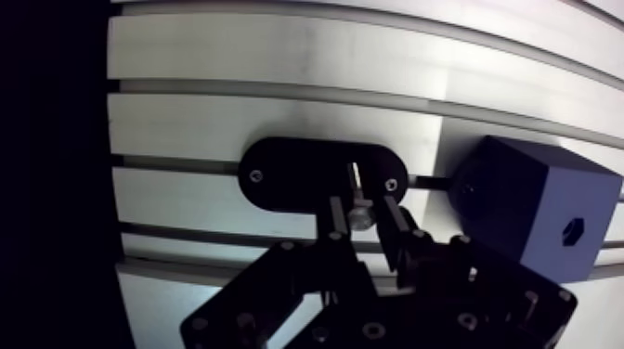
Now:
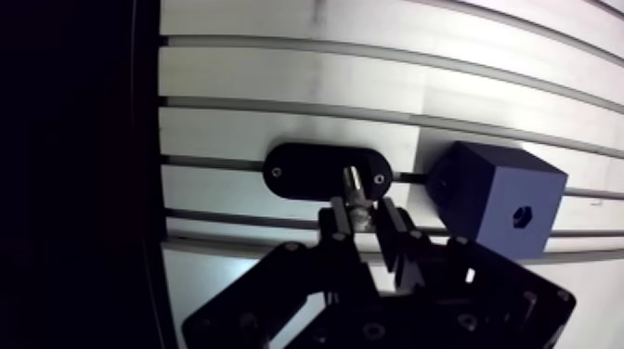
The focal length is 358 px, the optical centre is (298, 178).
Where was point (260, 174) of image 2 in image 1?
[235, 178]
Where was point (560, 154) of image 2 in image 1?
[603, 153]
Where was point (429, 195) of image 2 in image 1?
[452, 204]
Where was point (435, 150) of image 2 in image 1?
[461, 147]
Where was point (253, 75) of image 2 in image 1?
[226, 49]
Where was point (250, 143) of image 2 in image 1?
[223, 138]
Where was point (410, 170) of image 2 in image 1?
[430, 172]
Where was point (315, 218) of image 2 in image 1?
[305, 232]
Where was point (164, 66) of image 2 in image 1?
[116, 40]
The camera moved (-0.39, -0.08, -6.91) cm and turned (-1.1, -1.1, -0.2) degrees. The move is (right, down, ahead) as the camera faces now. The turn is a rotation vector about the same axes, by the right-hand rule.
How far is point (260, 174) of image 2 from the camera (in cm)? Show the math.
Match in image 1: (235, 178)
Lens distortion: small
Without the rotation = (235, 178) rotated by (1.1, 1.1, 0.2) degrees = (242, 171)
Parallax in x = 242 − 260 = -18 px
Pixels from centre = 242 − 298 = -56 px
Depth = (focal length × move right − pixels from centre × move ahead) / parallax = (358 × (-0.39) − (-56) × (-6.91)) / (-18) = (-139.62 − 386.96) / (-18) = -526.58 / (-18) = 29.3 cm
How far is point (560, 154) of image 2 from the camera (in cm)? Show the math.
Match in image 1: (603, 153)
Lens distortion: too large to triangulate
Estimated depth ≈ 28.1 cm
